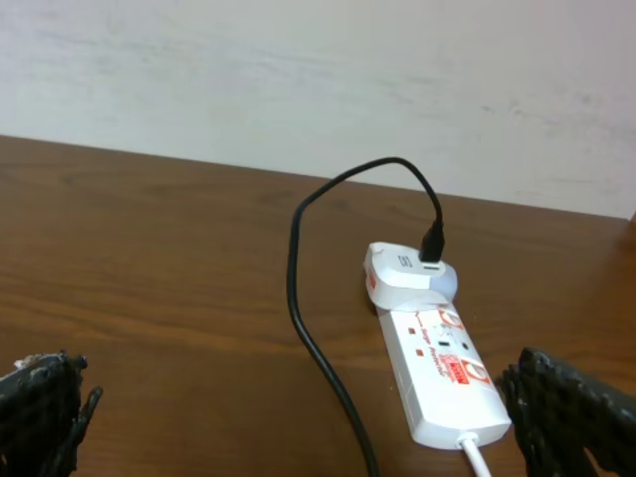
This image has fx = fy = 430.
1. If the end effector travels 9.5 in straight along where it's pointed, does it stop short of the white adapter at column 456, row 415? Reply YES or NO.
NO
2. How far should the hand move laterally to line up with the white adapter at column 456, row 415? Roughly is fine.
Just about 0.10 m to the right.
